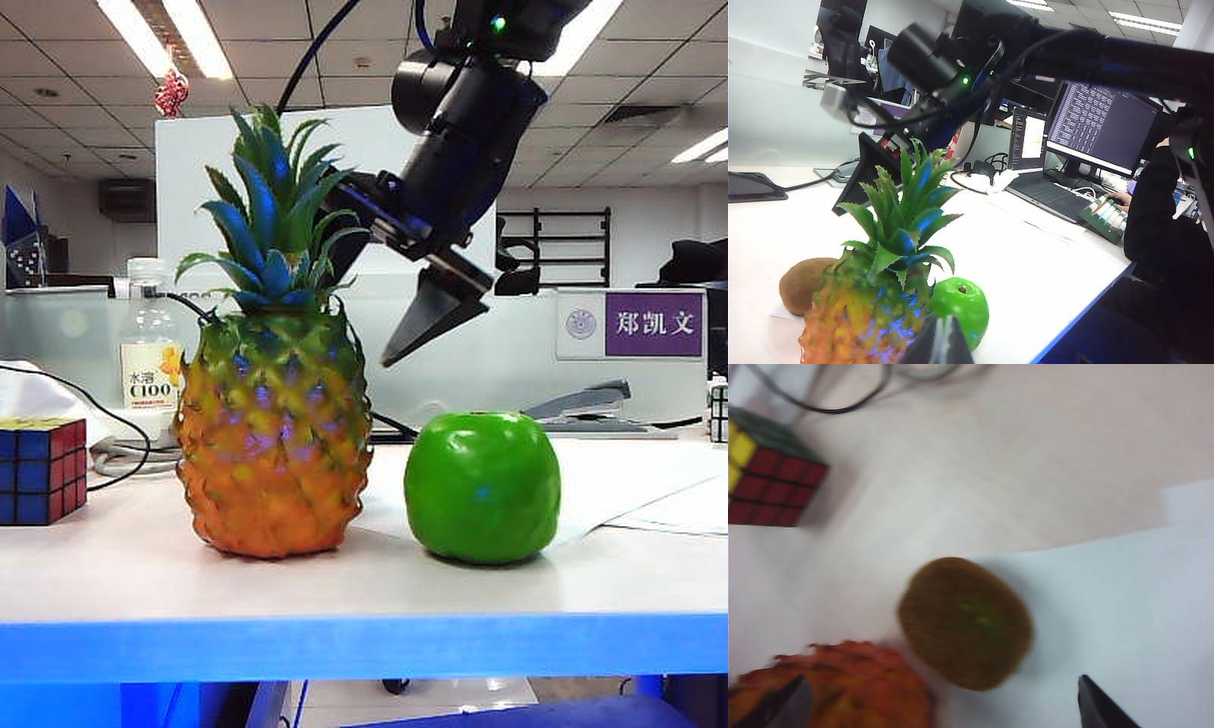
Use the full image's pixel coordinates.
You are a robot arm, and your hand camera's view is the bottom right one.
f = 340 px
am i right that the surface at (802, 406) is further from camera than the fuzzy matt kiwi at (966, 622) Yes
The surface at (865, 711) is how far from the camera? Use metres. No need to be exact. 0.16 m
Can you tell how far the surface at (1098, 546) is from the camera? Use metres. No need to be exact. 0.18 m
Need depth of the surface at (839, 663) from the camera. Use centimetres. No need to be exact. 18 cm
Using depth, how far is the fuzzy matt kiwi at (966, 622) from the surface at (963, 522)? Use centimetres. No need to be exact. 7 cm
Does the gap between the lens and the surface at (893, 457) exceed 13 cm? Yes
